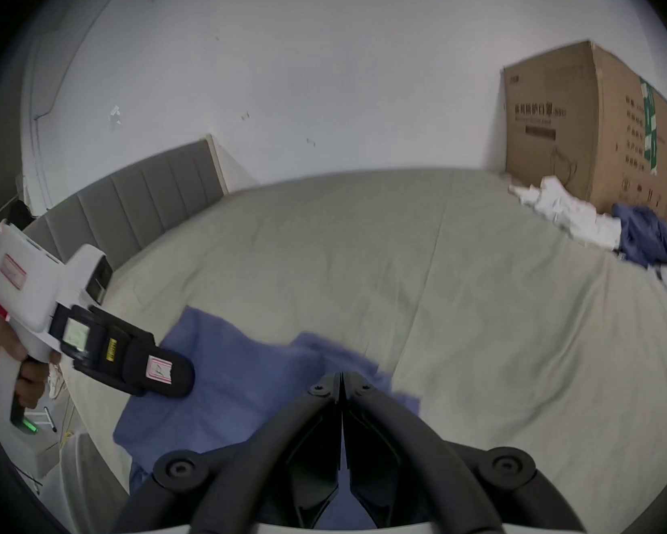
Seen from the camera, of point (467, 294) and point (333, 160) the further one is point (333, 160).
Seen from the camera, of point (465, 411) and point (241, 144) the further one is point (241, 144).
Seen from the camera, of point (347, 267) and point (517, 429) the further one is point (347, 267).
